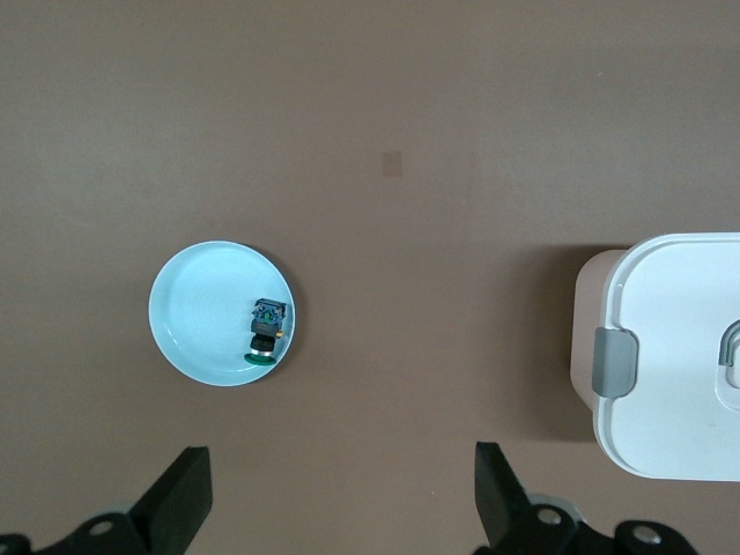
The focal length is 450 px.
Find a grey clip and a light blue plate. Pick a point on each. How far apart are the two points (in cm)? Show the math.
Grey clip: pixel (615, 346), depth ≈ 40.6 cm
Light blue plate: pixel (206, 291), depth ≈ 57.0 cm
Offset in the image plane ≈ 43.6 cm
Depth offset = 57.0 - 40.6 = 16.4 cm
Total distance = sqrt(offset in the image plane^2 + depth offset^2) = sqrt(43.6^2 + 16.4^2) = 46.6 cm
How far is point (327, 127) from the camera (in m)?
0.538
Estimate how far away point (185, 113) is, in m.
0.542
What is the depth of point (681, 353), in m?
0.403
